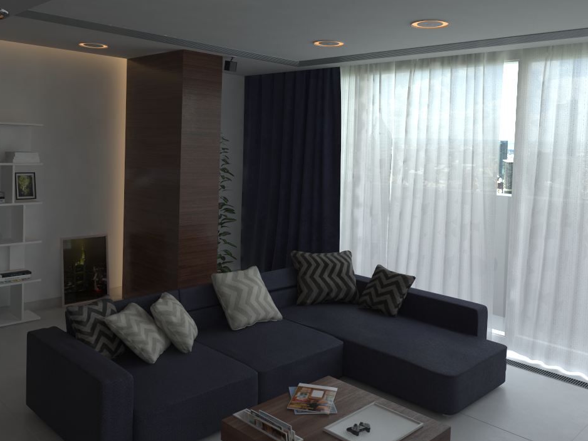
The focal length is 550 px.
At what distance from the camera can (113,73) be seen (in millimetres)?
5747

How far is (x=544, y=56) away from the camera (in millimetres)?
4343

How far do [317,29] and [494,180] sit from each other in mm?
2054

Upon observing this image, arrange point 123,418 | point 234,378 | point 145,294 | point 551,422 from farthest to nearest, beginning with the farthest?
point 145,294
point 551,422
point 234,378
point 123,418

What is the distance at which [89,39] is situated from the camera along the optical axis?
4634 mm

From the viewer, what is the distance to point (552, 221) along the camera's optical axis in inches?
174

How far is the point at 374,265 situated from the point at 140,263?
239 centimetres

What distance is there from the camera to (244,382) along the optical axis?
11.2ft

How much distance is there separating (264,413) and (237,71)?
4.51 meters

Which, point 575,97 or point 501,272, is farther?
point 501,272

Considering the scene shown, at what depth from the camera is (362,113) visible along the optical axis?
18.8ft

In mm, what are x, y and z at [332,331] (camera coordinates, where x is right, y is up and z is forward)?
(292, -830, 4273)

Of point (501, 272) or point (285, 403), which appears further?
point (501, 272)

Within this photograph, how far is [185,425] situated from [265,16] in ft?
8.33

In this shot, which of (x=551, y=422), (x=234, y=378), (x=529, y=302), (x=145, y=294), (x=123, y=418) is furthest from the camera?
(x=145, y=294)

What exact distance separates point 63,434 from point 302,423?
1.37 m

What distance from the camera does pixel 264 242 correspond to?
22.4ft

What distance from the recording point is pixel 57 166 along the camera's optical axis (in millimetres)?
5475

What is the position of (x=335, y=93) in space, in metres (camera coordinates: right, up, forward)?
(0.45, 1.36, 5.85)

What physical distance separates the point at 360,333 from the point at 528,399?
1.22 meters

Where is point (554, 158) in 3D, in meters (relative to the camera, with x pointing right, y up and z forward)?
(2.06, 0.49, 4.34)

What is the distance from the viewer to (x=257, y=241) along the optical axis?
6.89m

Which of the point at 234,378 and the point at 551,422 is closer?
the point at 234,378
